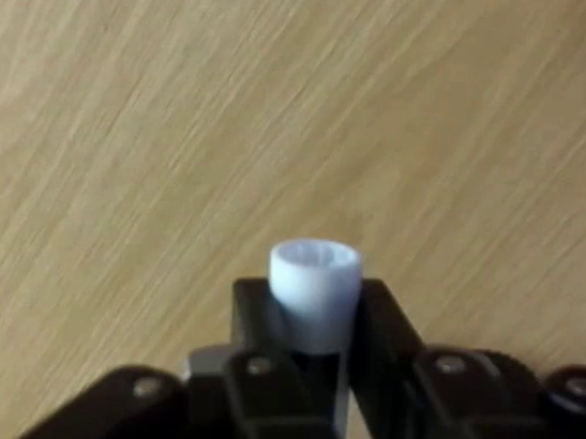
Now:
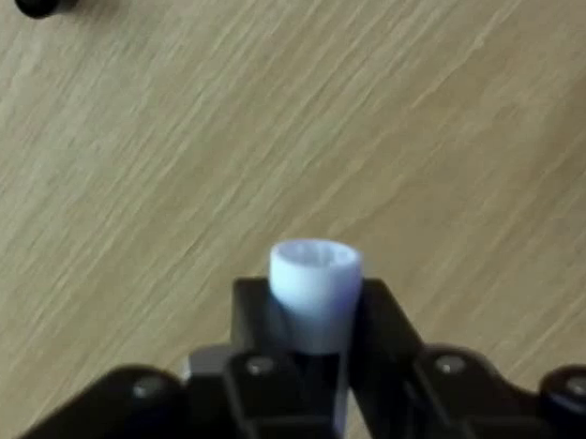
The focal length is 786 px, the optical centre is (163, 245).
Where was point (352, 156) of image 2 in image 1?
[426, 10]
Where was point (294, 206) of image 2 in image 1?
[380, 54]
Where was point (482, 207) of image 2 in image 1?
[528, 44]
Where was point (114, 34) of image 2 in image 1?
out of view
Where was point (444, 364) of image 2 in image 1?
on the gripper
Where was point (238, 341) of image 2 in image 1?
on the gripper
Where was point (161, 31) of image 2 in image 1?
out of view
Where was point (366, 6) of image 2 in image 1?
out of view
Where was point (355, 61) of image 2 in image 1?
out of view
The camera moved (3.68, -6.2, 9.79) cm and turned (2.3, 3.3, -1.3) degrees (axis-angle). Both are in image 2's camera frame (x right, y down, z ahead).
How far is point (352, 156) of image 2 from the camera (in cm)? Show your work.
Same point in image 1: (426, 10)
Lens distortion: small
Without the rotation = (426, 10) rotated by (-2.3, -3.3, 1.3) degrees = (379, 53)
Disparity in y = 53 − 156 = -103 px
Pixels from centre = 53 − 245 = -192 px
Depth = (focal length × move down − pixels from centre × move ahead) ÷ disparity = (786 × (-6.2) − (-192) × 9.79) ÷ (-103) = (-4873.2 − (-1879.68)) ÷ (-103) = -2993.52 ÷ (-103) = 29.1 cm
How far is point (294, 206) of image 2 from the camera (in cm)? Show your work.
Same point in image 1: (380, 54)
Lens distortion: small
Without the rotation = (380, 54) rotated by (-2.3, -3.3, 1.3) degrees = (334, 94)
Disparity in y = 94 − 206 = -112 px
Pixels from centre = 94 − 245 = -151 px
Depth = (focal length × move down − pixels from centre × move ahead) ÷ disparity = (786 × (-6.2) − (-151) × 9.79) ÷ (-112) = (-4873.2 − (-1478.29)) ÷ (-112) = -3394.91 ÷ (-112) = 30.3 cm
